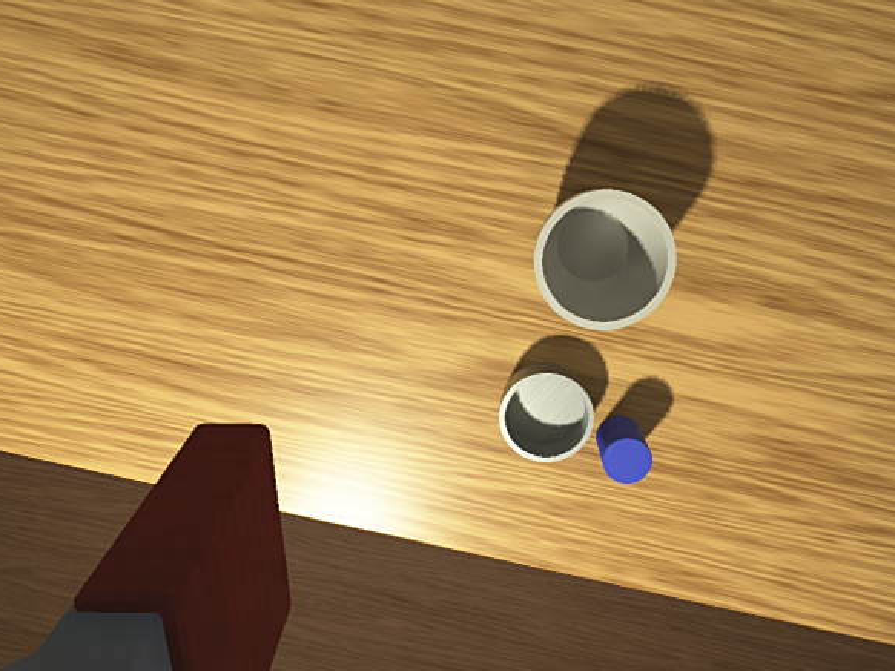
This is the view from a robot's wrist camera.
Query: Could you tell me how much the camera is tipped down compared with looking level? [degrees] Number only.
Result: 74
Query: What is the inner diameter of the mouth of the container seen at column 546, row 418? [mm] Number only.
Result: 47
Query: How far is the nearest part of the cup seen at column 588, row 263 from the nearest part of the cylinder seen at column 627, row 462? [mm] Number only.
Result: 68
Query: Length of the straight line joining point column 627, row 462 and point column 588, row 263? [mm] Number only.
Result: 111
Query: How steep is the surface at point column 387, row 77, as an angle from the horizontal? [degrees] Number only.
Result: 0
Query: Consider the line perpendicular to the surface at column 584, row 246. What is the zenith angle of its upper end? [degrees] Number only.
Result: 0
